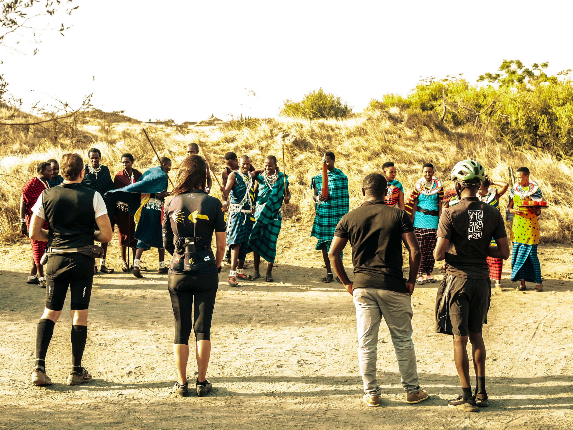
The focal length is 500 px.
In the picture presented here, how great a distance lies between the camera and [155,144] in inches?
790

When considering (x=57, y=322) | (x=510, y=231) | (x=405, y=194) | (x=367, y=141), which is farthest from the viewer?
(x=367, y=141)

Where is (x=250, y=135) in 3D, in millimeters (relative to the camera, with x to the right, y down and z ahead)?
(-1410, -3124, 19859)

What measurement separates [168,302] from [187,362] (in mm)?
2766

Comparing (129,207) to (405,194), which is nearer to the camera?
(129,207)

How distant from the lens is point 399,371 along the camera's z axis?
4309 mm

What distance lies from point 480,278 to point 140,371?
290cm

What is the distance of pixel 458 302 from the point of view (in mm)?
3605

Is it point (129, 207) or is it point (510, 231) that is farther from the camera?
point (510, 231)

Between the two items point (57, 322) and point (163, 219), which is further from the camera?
point (57, 322)

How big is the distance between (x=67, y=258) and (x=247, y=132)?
1654 centimetres

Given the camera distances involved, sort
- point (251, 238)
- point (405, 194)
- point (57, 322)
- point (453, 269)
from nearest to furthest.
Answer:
point (453, 269) < point (57, 322) < point (251, 238) < point (405, 194)

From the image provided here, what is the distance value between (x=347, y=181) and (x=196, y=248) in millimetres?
4707

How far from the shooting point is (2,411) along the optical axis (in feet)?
11.5

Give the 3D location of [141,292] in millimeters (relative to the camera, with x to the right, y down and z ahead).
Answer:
(-2076, 1108, 7203)

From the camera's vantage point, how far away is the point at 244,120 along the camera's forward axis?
861 inches

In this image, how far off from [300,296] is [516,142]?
14.5 metres

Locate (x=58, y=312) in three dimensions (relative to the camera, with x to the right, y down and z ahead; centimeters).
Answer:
(-185, 79, 409)

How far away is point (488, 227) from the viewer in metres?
3.64

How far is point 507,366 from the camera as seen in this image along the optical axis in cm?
445

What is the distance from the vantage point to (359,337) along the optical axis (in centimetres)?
368

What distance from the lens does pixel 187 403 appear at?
3.68m

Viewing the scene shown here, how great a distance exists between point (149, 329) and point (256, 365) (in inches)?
63.5
